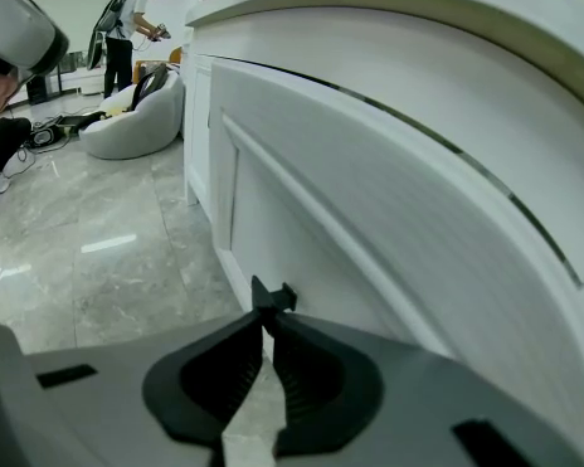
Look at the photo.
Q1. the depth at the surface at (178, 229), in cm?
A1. It's about 76 centimetres away.

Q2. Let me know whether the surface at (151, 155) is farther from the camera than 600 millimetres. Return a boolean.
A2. True

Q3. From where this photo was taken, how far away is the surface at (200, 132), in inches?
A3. Looks like 22 inches.

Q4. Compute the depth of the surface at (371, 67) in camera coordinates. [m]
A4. Roughly 0.14 metres from the viewpoint.

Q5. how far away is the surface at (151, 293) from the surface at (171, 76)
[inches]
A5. Estimated: 60 inches.

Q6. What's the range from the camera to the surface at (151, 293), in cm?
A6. It's roughly 56 centimetres from the lens.

